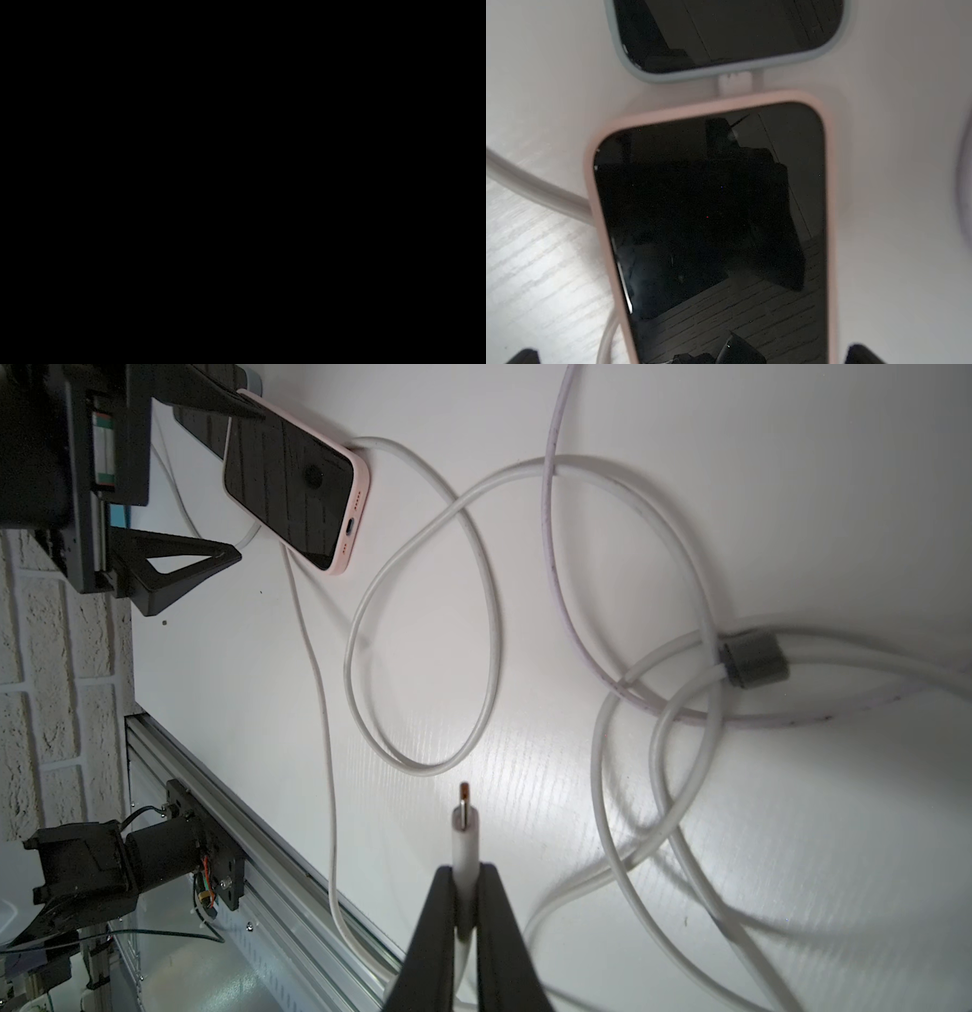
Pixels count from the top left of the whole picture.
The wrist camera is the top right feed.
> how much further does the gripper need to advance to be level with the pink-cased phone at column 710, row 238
2.8 cm.
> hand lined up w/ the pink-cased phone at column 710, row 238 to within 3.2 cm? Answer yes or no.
Yes.
